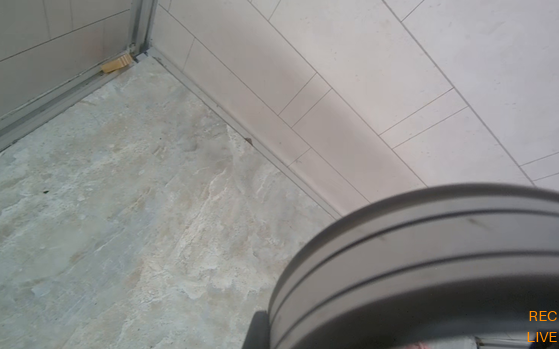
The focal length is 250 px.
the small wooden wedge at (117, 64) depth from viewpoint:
0.454 meters
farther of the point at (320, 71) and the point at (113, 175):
The point at (320, 71)
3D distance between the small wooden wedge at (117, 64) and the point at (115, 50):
0.056 meters
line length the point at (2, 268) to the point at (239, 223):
0.308 meters
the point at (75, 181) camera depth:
0.345 meters
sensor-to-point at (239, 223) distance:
0.466 meters
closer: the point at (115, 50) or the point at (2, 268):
The point at (2, 268)
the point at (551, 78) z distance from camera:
0.343 meters
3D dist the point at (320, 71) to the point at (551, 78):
0.302 meters
